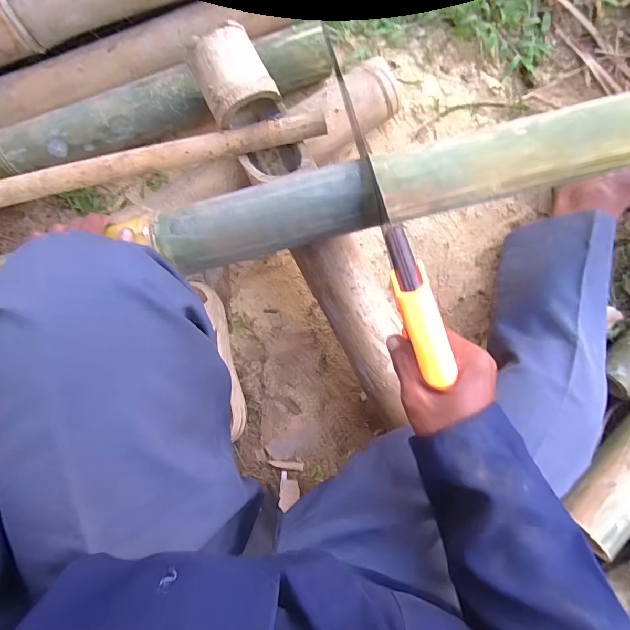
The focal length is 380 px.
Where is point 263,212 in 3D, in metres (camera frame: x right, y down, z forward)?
(-0.055, -0.110, 0.403)

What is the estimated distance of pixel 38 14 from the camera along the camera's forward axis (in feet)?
1.573

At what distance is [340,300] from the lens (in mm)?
508

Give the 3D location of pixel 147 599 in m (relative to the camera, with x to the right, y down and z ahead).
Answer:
(-0.084, 0.144, 0.190)

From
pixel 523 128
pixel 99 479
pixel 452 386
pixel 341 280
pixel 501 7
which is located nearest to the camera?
pixel 99 479

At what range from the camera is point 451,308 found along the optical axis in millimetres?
637

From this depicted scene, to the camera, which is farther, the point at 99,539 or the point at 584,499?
the point at 584,499

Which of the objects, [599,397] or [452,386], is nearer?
[452,386]

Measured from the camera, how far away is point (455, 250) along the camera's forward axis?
2.119 feet

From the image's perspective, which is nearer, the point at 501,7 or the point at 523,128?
the point at 523,128

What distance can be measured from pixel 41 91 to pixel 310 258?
458mm

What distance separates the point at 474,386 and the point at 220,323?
435mm

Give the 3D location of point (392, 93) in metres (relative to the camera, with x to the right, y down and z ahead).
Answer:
(0.117, -0.333, 0.563)

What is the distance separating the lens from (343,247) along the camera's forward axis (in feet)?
1.626

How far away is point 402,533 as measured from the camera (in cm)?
36.0

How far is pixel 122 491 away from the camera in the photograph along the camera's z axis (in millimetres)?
222

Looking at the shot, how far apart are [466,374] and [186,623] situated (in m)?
0.230

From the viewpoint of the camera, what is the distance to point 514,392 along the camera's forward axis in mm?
415

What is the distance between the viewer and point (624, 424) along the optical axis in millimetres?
551

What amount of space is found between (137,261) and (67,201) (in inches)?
20.79

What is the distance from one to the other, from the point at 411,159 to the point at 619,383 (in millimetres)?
497

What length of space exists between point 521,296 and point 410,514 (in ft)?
1.078

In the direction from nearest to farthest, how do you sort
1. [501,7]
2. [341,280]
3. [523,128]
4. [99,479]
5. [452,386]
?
[99,479] < [452,386] < [523,128] < [341,280] < [501,7]
